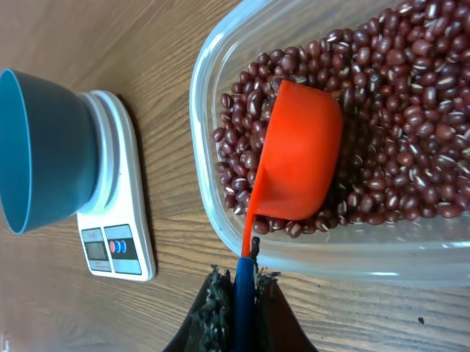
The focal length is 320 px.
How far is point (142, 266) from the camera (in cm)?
32.3
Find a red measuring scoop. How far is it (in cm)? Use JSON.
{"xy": [305, 130], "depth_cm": 12.1}
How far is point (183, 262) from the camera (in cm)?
30.2
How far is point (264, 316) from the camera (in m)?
0.066
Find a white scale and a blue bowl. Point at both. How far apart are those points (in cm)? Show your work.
White scale: at (113, 226), depth ≈ 35.0 cm
Blue bowl: at (43, 128), depth ≈ 27.2 cm
Gap across the image ≈ 10.1 cm
Depth gap = 35.0 − 27.2 = 7.8 cm
Distance = √(gap across the image² + depth gap²) = √(10.1² + 7.8²) = 12.8 cm
